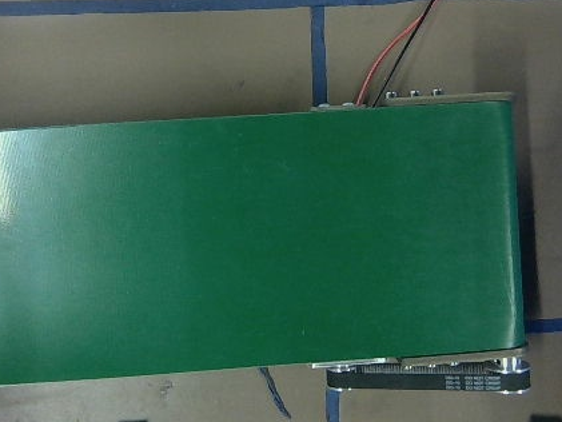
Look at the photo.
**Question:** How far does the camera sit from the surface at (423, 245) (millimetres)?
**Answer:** 374 millimetres.

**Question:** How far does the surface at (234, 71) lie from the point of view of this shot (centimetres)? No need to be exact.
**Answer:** 44 centimetres.

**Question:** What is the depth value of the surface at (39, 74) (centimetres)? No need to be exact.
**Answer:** 43 centimetres.

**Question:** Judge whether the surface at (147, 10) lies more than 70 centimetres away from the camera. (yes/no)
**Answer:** No.

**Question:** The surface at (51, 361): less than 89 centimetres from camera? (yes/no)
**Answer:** Yes.

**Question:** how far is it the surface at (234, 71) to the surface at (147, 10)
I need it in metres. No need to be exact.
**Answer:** 0.07 metres.

